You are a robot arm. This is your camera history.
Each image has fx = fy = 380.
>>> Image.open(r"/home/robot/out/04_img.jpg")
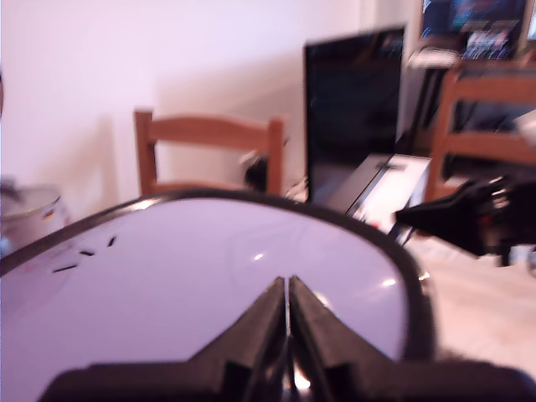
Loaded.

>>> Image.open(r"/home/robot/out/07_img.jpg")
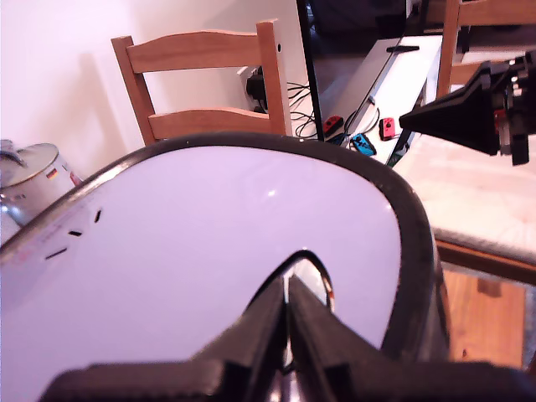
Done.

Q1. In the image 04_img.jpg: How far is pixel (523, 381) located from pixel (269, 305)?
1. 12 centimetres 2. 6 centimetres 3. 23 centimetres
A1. 2.

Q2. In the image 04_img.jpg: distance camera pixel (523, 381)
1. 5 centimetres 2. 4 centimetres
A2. 1.

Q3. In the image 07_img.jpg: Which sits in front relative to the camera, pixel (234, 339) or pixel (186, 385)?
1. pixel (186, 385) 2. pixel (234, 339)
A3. 1.

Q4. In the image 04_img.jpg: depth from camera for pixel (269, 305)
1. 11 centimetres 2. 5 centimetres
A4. 1.

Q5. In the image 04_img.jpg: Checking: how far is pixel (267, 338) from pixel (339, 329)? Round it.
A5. 2 centimetres

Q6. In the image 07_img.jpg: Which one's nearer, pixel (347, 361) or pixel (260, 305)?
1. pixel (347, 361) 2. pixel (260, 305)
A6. 1.

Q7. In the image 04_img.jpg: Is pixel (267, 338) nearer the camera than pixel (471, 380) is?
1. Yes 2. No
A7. 2.

